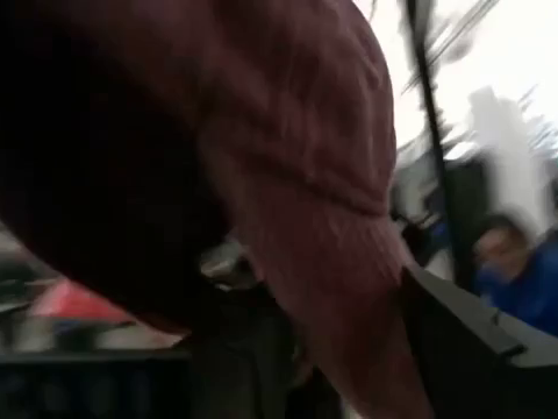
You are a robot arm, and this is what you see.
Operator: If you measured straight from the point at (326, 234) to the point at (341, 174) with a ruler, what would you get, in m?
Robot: Roughly 0.016 m
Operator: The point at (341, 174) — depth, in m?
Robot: Roughly 0.098 m
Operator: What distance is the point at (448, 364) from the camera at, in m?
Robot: Roughly 0.073 m
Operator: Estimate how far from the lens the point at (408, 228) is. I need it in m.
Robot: Roughly 0.282 m
